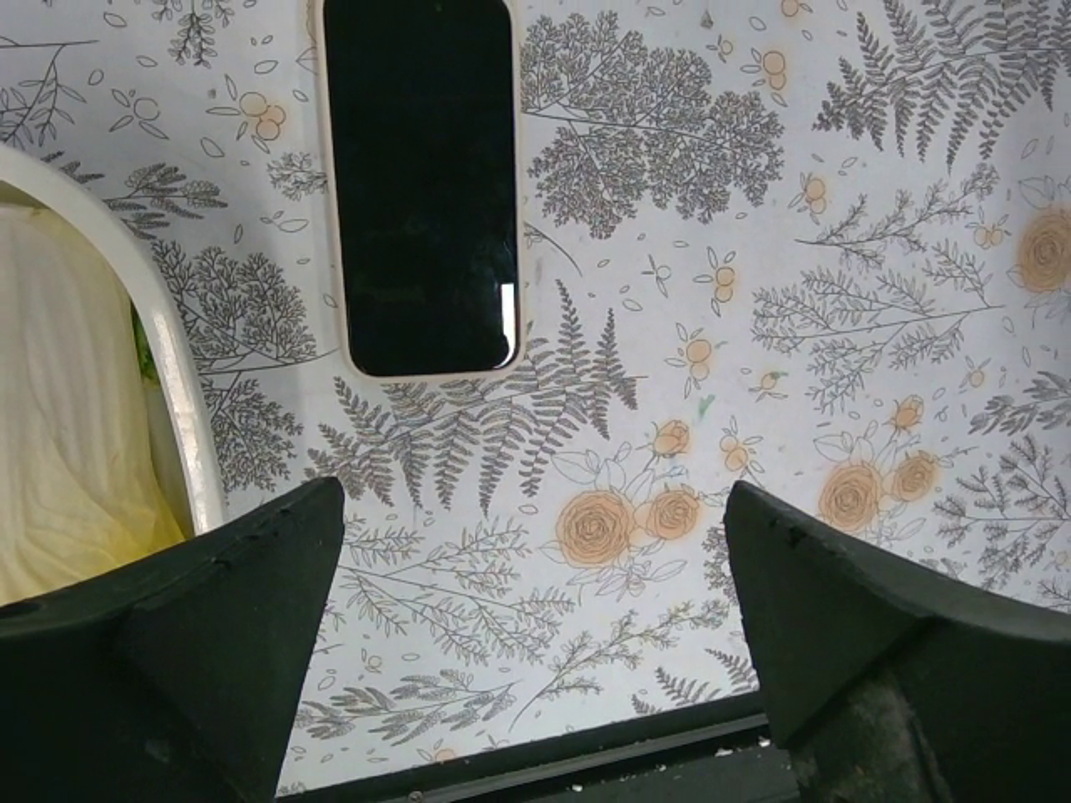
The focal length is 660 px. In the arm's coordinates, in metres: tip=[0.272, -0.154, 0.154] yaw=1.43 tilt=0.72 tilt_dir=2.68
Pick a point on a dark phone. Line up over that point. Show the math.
Dark phone: at (419, 67)
Spot straight below the gripper: (446, 389)
Offset right in the picture ~ -0.011 m
Offset up in the picture ~ 0.126 m
Picture right, in the arm's axes = (cos(yaw), sin(yaw)) = (cos(1.43), sin(1.43)) = (0.140, 0.990)
Picture up, in the arm's axes = (-sin(yaw), cos(yaw)) = (-0.990, 0.140)
Move = offset right * picture right + offset up * picture up = -0.011 * (0.140, 0.990) + 0.126 * (-0.990, 0.140) = (-0.126, 0.007) m
New position = tip + move = (0.272, -0.154) + (-0.126, 0.007) = (0.146, -0.147) m
Length of the move = sqrt((-0.126)**2 + 0.007**2) = 0.126 m
Lined up already (within 0.02 m)? 0.126 >= 0.02, so no
